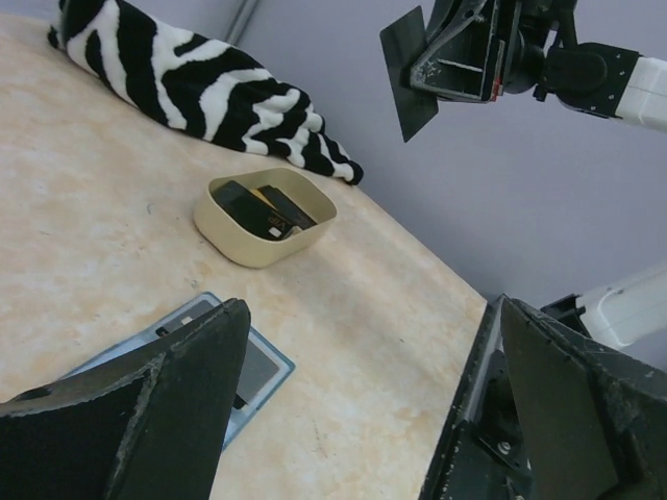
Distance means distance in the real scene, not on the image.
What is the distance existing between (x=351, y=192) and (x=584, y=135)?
0.392m

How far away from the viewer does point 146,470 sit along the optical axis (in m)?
0.087

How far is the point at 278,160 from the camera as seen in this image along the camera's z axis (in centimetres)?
70.1

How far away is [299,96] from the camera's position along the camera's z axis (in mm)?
752

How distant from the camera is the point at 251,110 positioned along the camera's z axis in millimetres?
672

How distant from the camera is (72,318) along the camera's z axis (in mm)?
325

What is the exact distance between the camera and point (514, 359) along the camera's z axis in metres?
0.128

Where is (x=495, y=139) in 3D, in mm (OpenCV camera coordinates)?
(280, -192, 755)

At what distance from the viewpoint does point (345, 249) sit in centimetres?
61.4

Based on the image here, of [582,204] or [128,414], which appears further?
[582,204]

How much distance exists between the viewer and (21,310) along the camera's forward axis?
0.310 m

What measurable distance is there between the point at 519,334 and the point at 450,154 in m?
0.718

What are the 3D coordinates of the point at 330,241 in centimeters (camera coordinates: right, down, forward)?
(-0.2, -1.2, 60.8)

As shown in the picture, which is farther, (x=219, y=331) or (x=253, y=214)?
(x=253, y=214)

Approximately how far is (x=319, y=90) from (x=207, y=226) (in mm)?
510

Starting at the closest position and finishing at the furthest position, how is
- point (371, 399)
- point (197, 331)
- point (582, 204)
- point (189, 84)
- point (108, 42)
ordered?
point (197, 331)
point (371, 399)
point (108, 42)
point (189, 84)
point (582, 204)

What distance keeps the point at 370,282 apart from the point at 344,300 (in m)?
0.073

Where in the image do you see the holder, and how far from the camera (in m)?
(262, 367), 0.361 m
